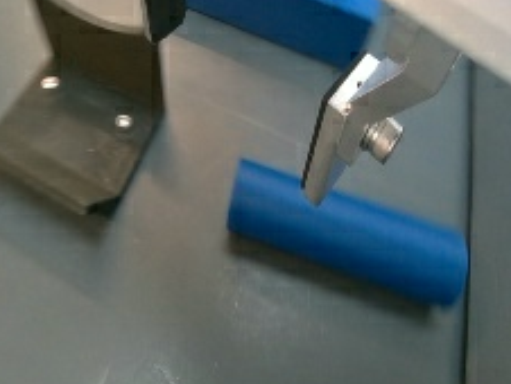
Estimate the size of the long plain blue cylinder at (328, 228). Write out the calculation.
Physical span ≈ 14.9 cm
Opposite edges: (231, 195), (464, 275)
Span in the image = √((464 - 231)² + (275 - 195)²) = 246 px
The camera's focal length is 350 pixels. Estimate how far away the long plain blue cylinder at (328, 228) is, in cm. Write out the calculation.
Depth = focal length · physical span / span in the image = 350 · 14.9 / 246 = 21.2 cm
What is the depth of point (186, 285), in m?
0.244
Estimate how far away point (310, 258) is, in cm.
23.7
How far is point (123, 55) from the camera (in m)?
0.280
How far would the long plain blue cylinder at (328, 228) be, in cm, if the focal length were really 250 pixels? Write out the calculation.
Depth = focal length · physical span / span in the image = 250 · 14.9 / 246 = 15.1 cm
